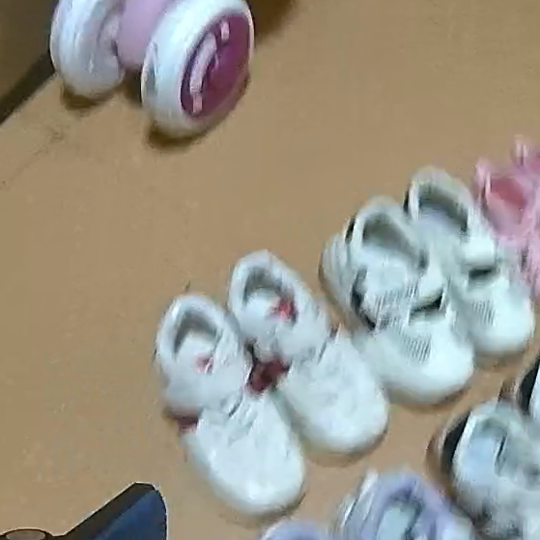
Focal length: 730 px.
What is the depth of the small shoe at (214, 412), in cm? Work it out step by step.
True span ≈ 5.7 cm
Edges: (183, 429), (256, 390)
Span in the image = √((256 − 183)² + (429 − 390)²) = 83 px
Depth = focal length × true span ÷ span in the image = 730 × 5.7 ÷ 83 = 50.1 cm
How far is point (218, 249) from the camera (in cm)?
59.4
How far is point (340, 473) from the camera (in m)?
0.505
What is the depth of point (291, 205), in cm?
62.4
